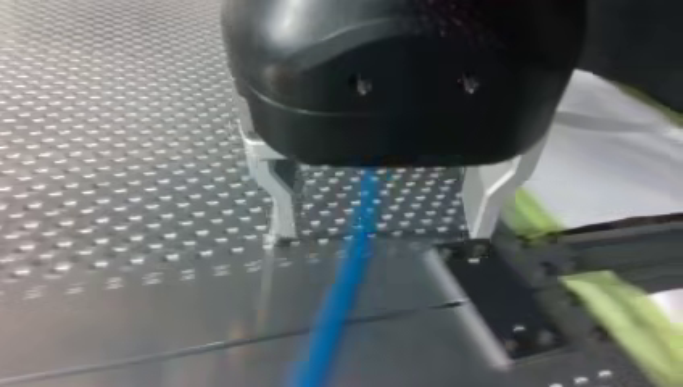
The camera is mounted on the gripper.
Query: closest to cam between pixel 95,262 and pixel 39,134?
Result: pixel 95,262
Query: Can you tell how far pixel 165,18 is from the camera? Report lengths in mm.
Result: 621mm
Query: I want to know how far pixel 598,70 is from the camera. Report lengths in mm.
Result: 800mm
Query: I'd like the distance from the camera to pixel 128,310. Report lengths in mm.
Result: 270mm
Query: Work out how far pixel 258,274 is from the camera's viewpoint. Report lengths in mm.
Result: 309mm
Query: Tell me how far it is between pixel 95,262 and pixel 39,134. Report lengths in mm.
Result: 152mm
